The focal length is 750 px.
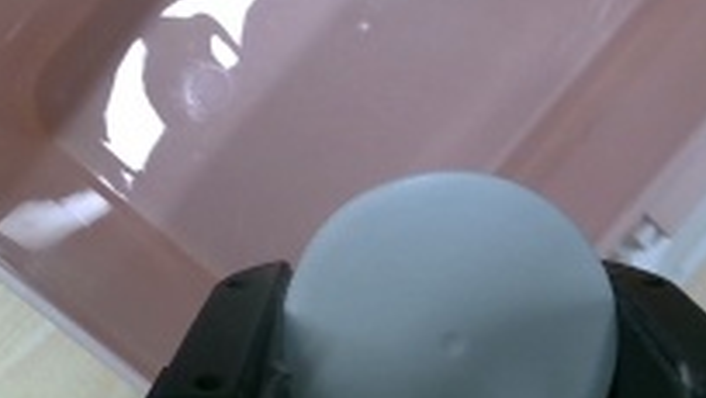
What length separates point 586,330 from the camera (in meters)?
0.087

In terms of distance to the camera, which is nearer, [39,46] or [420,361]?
[420,361]

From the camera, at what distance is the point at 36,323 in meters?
0.267

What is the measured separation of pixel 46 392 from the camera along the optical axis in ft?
0.877

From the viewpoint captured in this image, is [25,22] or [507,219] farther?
[25,22]

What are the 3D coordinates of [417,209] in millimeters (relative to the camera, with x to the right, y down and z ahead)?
(8, 1, 90)

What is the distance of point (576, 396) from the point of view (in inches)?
3.40

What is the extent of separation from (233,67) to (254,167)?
0.117 feet

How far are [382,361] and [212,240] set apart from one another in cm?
19.1

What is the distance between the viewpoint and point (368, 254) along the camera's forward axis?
9.0 centimetres

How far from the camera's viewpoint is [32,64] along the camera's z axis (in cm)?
26.4

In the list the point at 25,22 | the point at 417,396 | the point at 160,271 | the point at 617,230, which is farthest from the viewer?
the point at 25,22

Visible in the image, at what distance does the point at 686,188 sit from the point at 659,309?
75mm

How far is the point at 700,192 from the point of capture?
6.01 inches

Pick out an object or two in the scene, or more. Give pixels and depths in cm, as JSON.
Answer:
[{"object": "grey ball", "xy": [448, 333], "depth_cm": 8.7}]

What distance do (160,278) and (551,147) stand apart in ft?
0.447

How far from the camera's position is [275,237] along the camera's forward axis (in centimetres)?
27.3

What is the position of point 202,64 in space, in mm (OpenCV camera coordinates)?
(-52, -46, 269)
